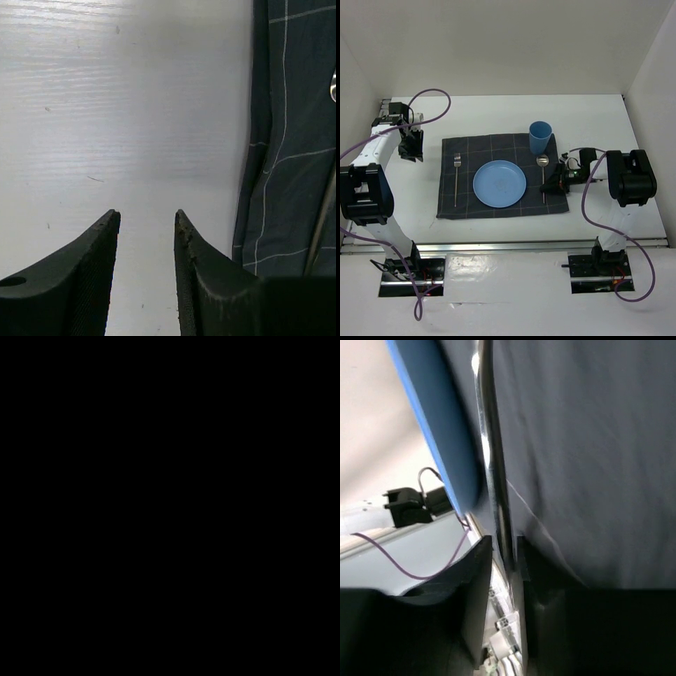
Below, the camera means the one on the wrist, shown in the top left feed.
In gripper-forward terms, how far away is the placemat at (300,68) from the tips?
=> 3.6 in
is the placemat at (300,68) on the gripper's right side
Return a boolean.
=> True
